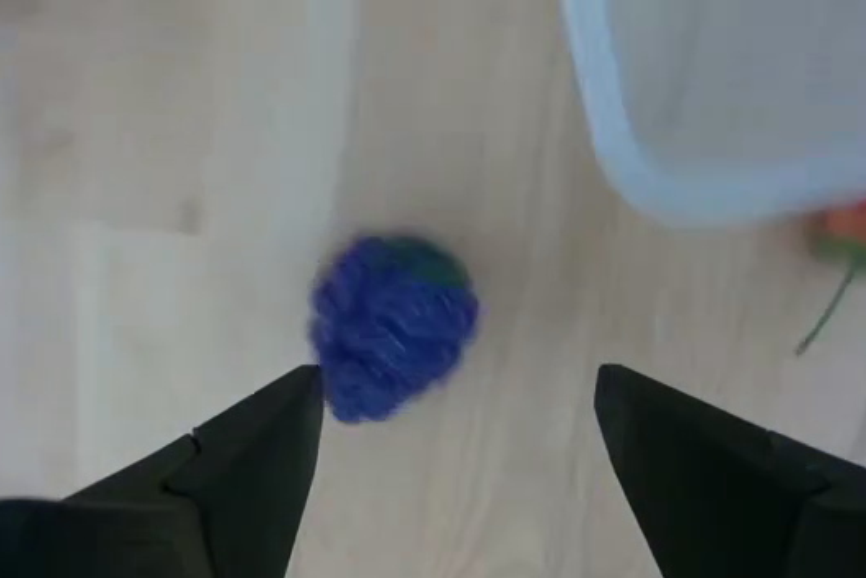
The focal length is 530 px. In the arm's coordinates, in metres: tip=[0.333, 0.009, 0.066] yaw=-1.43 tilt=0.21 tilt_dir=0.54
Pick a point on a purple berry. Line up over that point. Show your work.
Purple berry: pixel (386, 329)
Spot straight below the gripper: (464, 337)
Offset right in the image ≈ -0.023 m
Offset up in the image ≈ 0.003 m
Image right, in the arm's axes = (cos(yaw), sin(yaw)) = (cos(-1.43), sin(-1.43)) = (0.140, -0.990)
Image up, in the arm's axes = (-sin(yaw), cos(yaw)) = (0.990, 0.140)
Move = offset right * image right + offset up * image up = -0.023 * (0.140, -0.990) + 0.003 * (0.990, 0.140) = (0.000, 0.023) m
Goal = tip + move = (0.333, 0.009) + (0.000, 0.023) = (0.333, 0.032) m
Distance to move = sqrt(0.000^2 + 0.023^2) = 0.023 m
Lined up before moving (within 0.02 m)? 0.023 >= 0.02, so no
